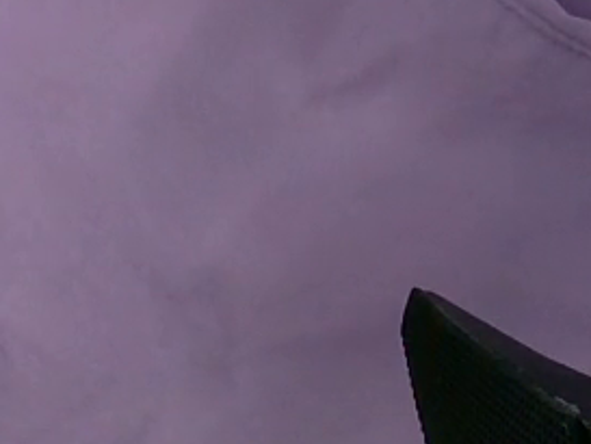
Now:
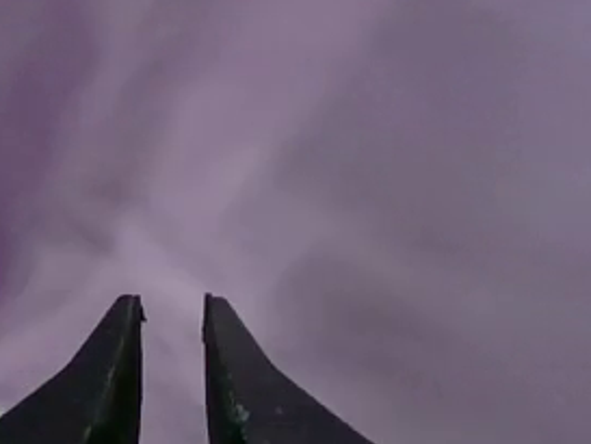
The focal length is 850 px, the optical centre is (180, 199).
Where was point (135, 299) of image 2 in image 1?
on the gripper
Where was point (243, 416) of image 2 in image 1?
on the gripper
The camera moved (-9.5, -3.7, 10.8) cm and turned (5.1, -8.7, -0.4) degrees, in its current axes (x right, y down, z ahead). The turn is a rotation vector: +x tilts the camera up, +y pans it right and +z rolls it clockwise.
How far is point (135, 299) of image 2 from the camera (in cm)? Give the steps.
Match in image 1: it moves with the camera, so can't triangulate
Depth ≈ 14.6 cm
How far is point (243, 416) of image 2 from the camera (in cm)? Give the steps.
Match in image 1: it moves with the camera, so can't triangulate
Depth ≈ 9.2 cm
